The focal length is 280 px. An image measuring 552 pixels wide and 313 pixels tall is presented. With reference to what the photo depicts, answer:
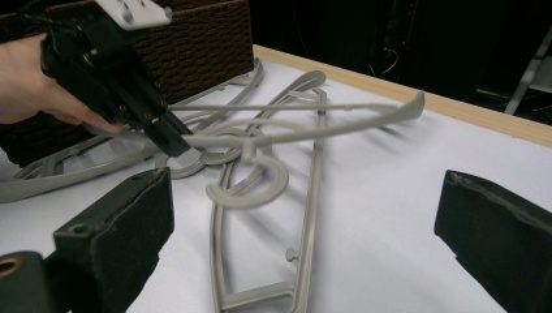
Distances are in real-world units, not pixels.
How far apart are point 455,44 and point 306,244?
139.9cm

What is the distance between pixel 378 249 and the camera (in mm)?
226

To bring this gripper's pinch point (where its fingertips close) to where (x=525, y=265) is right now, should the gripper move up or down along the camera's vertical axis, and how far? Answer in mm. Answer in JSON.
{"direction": "down", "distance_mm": 19}

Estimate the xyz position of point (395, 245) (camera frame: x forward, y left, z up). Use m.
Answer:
(0.227, -0.096, -0.072)

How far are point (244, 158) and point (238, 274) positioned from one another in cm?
13.3

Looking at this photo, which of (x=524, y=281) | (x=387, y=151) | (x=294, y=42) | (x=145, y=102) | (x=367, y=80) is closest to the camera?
(x=524, y=281)

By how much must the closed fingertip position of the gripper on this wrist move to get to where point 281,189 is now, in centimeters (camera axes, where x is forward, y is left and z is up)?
(16.1, 0.3, -2.6)

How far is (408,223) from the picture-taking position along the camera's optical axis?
0.242 meters

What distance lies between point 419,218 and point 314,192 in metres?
0.094

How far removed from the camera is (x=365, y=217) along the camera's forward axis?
0.824ft

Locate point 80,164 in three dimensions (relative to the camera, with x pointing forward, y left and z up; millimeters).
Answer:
(338, 235, -10)

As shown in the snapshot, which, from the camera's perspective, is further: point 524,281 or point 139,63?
point 139,63

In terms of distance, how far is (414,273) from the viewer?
0.684 feet

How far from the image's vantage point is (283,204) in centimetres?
26.9

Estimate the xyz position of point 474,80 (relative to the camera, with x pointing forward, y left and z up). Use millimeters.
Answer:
(1240, -879, 336)

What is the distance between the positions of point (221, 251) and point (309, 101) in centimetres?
26.1

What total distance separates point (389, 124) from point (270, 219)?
0.206 m

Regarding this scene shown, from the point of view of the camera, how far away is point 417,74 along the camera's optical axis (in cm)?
144.9

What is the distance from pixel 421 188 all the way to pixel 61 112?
0.352 m

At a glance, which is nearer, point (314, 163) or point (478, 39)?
point (314, 163)

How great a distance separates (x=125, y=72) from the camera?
0.844ft

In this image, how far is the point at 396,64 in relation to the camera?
1496mm

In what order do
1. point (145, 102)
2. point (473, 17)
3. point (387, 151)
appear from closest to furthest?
1. point (145, 102)
2. point (387, 151)
3. point (473, 17)

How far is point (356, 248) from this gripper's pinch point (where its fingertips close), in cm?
14.5

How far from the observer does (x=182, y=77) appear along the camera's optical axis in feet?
1.399

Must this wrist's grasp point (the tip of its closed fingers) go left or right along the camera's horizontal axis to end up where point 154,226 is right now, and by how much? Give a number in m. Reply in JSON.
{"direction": "left", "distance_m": 0.042}

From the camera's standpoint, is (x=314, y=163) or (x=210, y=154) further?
(x=210, y=154)
